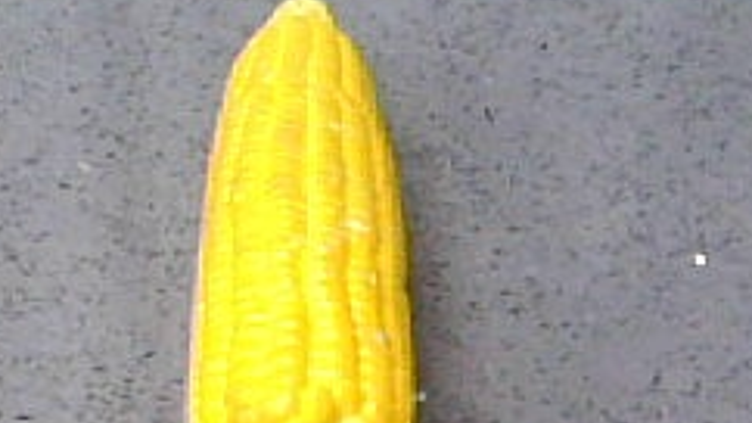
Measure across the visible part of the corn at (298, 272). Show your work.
Physical span ≈ 4.4 cm
Edge pixels: (200, 272), (405, 272)
Span in the image = 405 - 200 = 205 px
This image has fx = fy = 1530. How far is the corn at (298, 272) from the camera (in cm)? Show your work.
Depth = focal length × physical span / span in the image = 1530 × 4.4 / 205 = 32.8 cm
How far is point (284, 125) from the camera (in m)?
0.352
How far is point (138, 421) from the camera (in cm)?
35.2
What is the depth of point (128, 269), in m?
0.385
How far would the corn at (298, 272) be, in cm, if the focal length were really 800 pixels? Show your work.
Depth = focal length × physical span / span in the image = 800 × 4.4 / 205 = 17.2 cm
